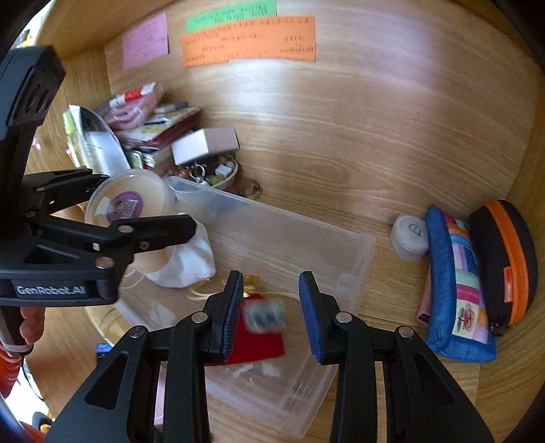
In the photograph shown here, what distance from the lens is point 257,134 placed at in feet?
0.943

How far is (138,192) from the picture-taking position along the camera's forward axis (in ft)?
0.403

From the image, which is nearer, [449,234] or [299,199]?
[449,234]

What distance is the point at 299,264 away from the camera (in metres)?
0.235

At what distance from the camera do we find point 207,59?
22.5 centimetres

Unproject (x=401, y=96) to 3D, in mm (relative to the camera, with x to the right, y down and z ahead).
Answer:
(151, -148, 171)

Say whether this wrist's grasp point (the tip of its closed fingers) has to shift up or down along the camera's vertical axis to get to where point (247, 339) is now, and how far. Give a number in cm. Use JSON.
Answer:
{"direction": "down", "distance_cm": 6.2}

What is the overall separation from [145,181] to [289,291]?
17.2cm

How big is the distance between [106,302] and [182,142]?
0.249 m

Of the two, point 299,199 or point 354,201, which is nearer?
point 354,201

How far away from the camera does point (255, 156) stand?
31.3 centimetres

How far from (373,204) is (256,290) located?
0.684 ft

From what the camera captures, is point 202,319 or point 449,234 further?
point 449,234

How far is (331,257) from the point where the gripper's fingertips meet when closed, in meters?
0.096

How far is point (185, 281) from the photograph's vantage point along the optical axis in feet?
0.688

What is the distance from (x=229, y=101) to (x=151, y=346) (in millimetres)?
308

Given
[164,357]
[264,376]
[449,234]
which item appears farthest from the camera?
[449,234]

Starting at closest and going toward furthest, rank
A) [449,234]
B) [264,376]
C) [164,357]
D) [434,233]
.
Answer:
1. [164,357]
2. [264,376]
3. [449,234]
4. [434,233]

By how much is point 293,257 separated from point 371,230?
0.441 feet

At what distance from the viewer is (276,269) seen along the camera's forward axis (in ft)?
0.776

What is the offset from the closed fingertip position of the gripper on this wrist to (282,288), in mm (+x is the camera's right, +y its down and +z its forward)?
(13, 30, 89)

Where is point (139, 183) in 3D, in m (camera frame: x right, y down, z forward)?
(-0.092, -0.030, 0.126)

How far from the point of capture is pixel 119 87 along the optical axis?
0.997 feet

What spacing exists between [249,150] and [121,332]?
0.975 feet

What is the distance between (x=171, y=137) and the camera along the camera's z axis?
263 mm

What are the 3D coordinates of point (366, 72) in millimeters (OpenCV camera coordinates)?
(110, -174, 171)

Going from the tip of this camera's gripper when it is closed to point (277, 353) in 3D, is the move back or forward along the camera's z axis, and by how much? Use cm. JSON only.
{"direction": "forward", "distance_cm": 3.4}
